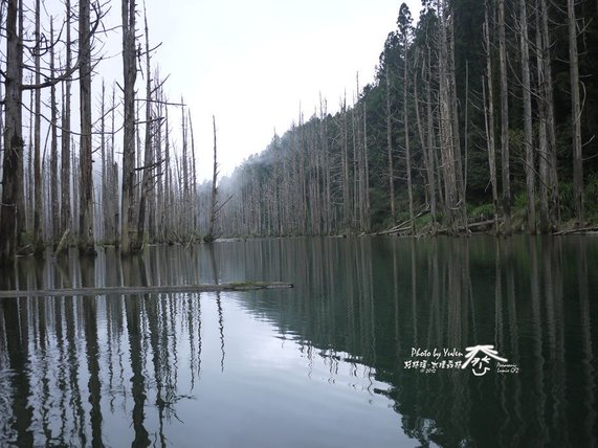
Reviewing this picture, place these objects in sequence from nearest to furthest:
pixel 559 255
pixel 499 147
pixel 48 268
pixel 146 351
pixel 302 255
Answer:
pixel 146 351, pixel 559 255, pixel 48 268, pixel 302 255, pixel 499 147

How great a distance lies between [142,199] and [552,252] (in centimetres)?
1531

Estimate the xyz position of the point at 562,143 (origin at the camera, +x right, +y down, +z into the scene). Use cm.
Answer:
(1138, -346, 2086)

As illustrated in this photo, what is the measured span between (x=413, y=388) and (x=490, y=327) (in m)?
1.50

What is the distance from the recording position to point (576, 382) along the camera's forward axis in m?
2.30

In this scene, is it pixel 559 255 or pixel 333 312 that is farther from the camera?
pixel 559 255

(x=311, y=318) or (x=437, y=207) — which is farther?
(x=437, y=207)

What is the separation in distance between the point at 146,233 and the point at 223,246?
4.42m

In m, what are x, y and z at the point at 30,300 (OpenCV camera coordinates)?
(-3.20, 0.92, 5.62)

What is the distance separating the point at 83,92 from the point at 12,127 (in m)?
6.60

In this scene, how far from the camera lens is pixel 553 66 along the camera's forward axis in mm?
22592

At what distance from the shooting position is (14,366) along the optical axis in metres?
2.90

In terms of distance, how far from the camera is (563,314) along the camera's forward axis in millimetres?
3890

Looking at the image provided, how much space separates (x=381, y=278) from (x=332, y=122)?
168 feet

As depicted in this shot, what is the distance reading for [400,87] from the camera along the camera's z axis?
39.4 metres

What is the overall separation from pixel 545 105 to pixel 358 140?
21.1 meters

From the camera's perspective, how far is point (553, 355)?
110 inches

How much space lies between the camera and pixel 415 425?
1911 millimetres

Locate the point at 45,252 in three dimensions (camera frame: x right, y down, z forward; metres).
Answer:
(-11.22, 1.28, 20.81)

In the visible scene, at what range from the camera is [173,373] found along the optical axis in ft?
8.81

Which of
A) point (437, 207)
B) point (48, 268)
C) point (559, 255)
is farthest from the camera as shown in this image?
point (437, 207)

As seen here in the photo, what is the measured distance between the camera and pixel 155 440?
180cm
